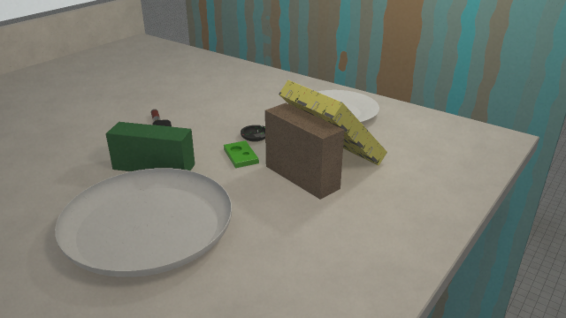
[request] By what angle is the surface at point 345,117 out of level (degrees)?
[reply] 90 deg
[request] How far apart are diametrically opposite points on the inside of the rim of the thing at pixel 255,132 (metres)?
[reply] 0.044 m
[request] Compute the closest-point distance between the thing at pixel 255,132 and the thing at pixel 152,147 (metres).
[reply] 0.110 m
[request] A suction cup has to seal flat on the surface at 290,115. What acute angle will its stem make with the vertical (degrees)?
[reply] 0 deg
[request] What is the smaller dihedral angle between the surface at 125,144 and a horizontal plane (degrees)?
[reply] 90 deg
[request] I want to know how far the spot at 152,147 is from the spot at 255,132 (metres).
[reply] 0.212 m
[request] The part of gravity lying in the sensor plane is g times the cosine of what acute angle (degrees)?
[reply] 30 deg
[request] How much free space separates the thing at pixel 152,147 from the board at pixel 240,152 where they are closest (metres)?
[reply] 0.058 m
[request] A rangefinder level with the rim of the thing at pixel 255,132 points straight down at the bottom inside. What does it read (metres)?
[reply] 0.009 m
